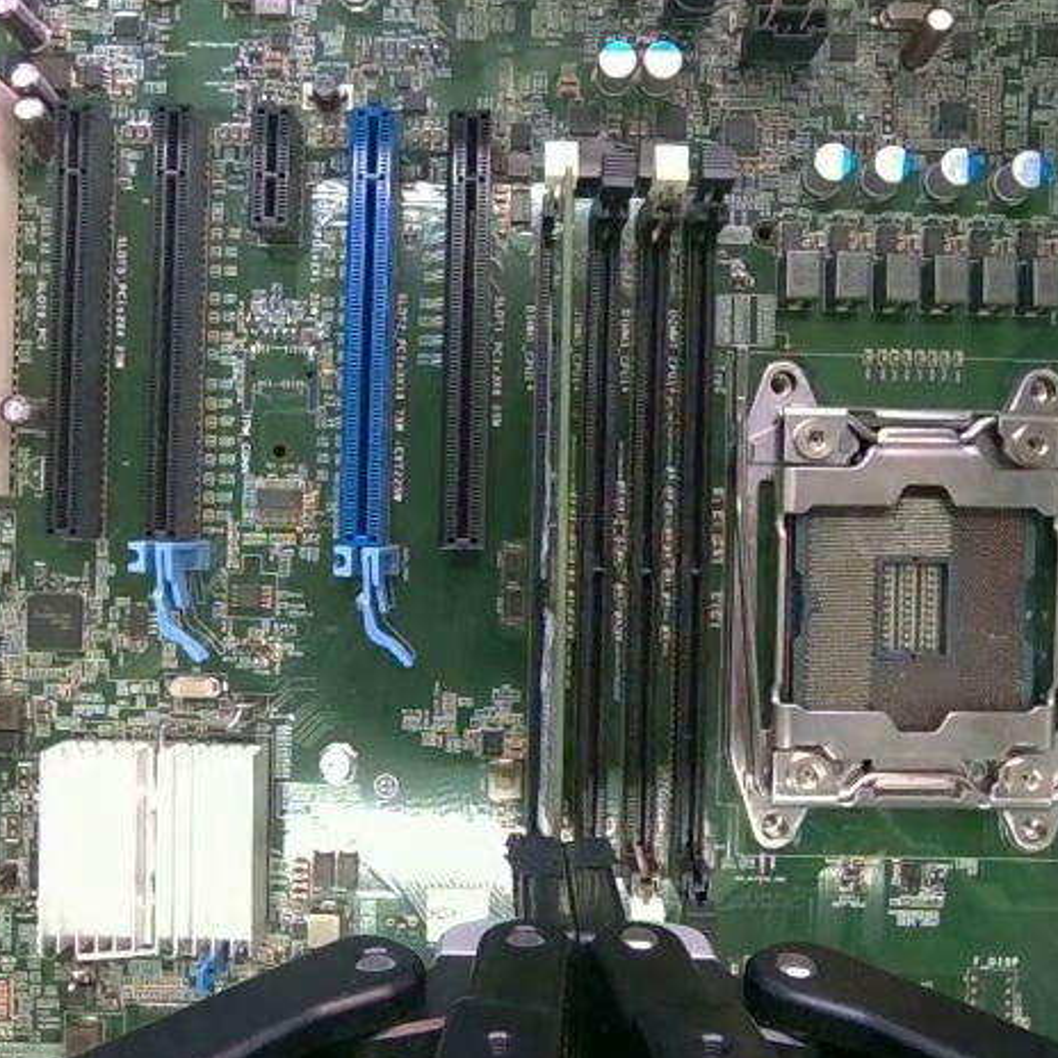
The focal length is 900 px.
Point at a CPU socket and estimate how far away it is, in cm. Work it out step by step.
Position in the image: (917, 625)
Endpoints: (915, 806), (922, 411)
Span in pixels = sqrt((922 - 915)^2 + (806 - 411)^2) = 395 px
Real span: about 8.3 cm
Distance from the camera = focal length * real span / span in pixels = 900 * 8.3 / 395 = 18.9 cm
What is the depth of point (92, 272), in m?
0.189
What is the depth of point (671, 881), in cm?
18.8
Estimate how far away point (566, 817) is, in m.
0.189
